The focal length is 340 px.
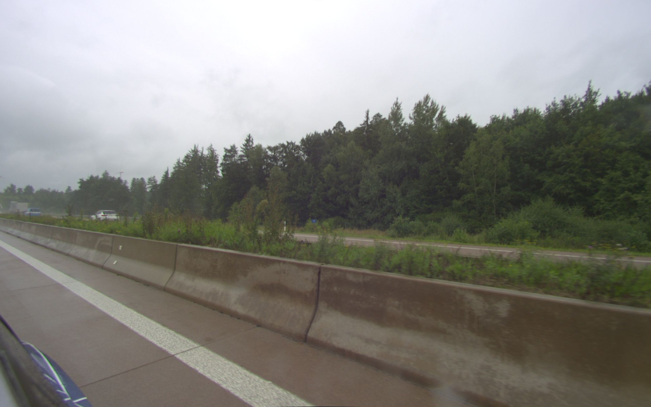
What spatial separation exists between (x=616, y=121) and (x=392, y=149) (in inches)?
973

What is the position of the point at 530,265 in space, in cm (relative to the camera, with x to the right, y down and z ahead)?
(216, 63, 348)

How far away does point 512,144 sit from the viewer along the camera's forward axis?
131ft

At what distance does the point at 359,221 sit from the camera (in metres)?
53.0

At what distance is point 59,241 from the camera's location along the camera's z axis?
12070 millimetres

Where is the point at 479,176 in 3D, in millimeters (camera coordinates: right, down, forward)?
(18468, -2954, 39317)

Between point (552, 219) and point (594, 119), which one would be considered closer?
point (552, 219)

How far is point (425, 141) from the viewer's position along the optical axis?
4805cm

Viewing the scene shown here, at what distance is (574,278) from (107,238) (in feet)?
31.4

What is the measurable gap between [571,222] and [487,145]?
1684cm

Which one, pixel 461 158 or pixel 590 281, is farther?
pixel 461 158

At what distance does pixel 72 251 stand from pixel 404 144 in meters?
41.6

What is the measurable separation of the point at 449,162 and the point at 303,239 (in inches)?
1615

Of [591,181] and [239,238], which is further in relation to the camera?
[591,181]

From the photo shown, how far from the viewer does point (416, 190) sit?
47496 millimetres

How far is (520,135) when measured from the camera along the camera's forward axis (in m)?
42.1

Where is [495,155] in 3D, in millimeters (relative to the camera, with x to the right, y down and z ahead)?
(20445, -5323, 39564)

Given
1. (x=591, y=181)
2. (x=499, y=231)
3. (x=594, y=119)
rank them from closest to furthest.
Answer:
(x=499, y=231), (x=591, y=181), (x=594, y=119)

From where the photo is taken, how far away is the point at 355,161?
5663cm

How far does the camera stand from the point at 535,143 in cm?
3891

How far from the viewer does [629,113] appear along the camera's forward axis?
36.7 metres

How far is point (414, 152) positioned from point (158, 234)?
4443 centimetres

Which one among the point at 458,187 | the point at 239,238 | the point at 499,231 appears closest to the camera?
the point at 239,238
